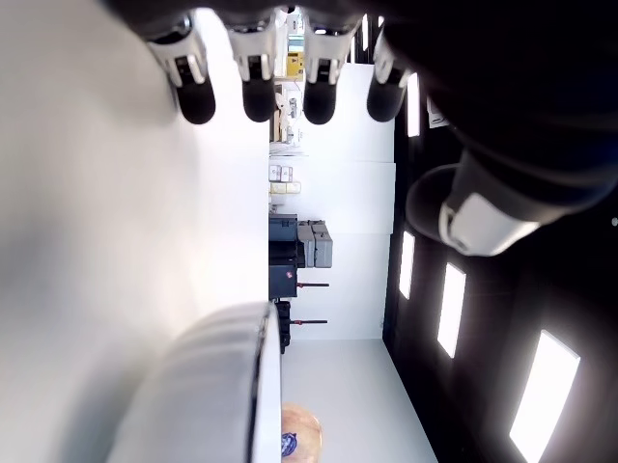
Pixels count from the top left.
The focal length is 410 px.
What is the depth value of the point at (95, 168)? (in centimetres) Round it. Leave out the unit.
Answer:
7
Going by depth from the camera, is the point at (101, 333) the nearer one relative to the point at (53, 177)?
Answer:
no
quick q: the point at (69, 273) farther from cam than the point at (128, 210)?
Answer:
no
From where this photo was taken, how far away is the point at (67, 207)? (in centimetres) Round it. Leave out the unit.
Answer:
6
